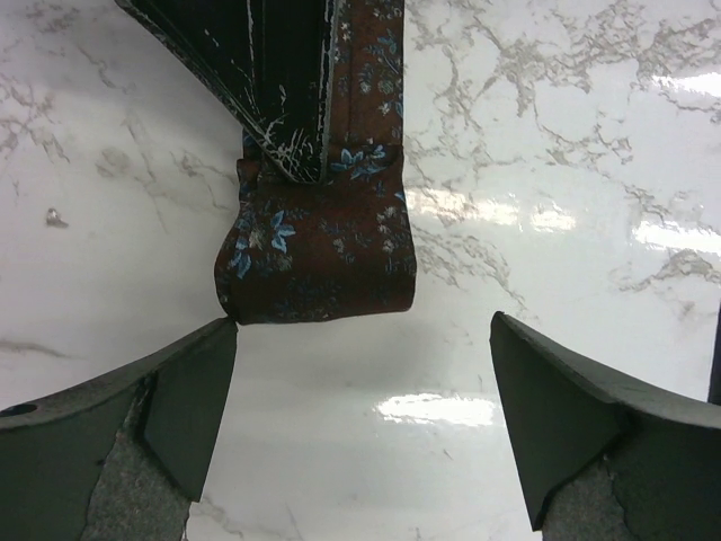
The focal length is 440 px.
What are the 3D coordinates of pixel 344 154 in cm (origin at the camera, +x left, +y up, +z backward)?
(0.9, 4.3, -16.3)

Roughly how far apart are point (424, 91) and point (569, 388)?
14.5cm

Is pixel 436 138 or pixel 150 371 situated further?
pixel 436 138

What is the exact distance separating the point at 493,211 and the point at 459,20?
0.085 meters

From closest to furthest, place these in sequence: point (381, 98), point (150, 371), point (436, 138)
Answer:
1. point (150, 371)
2. point (381, 98)
3. point (436, 138)

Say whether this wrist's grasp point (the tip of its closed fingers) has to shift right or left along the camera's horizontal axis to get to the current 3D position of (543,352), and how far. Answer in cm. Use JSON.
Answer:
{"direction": "right", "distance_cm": 4.5}

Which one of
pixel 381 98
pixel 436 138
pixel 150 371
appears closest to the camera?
pixel 150 371

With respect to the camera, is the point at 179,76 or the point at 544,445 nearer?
the point at 544,445

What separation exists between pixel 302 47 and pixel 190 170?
3.03 inches

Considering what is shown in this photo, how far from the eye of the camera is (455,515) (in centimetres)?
19.7

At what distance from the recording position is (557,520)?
0.099 metres

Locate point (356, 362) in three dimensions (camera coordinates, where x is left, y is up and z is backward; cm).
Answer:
(0.5, -3.9, -19.1)

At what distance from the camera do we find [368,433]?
7.58 inches

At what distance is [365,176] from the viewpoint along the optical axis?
0.161m

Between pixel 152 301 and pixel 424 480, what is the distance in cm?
14.0

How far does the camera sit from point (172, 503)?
0.101 meters

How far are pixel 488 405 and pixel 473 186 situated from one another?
0.321ft

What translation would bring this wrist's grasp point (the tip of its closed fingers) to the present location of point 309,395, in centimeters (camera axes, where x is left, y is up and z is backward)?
(2.3, -3.4, -4.0)

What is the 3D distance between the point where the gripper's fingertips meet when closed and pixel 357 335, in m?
0.043

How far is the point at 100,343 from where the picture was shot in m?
0.180

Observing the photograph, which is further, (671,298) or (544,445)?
(671,298)

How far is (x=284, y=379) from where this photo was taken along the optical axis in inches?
7.40

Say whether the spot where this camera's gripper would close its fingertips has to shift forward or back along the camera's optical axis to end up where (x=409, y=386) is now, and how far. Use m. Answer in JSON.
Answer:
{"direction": "forward", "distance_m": 0.045}

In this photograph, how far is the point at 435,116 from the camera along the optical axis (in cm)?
19.3

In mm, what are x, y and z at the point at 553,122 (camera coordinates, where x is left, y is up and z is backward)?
(-84, 68, -200)

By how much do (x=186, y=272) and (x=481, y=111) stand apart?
0.475 feet

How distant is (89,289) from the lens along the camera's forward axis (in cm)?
17.9
